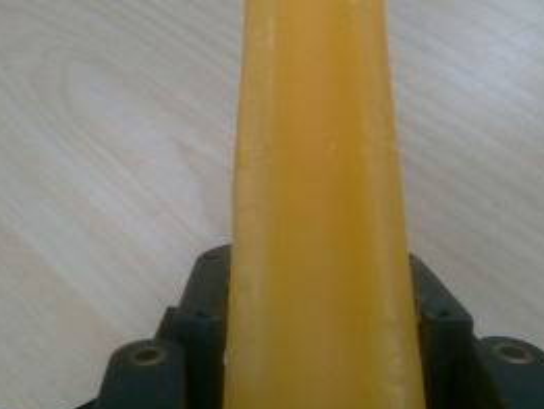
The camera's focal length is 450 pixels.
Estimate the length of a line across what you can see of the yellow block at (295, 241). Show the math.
Real span ~ 2.9 cm
Edges: (235, 241), (405, 241)
Span in the image = 405 - 235 = 170 px
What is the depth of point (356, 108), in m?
0.083
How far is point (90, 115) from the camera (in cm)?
19.2
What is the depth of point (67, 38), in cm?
20.9
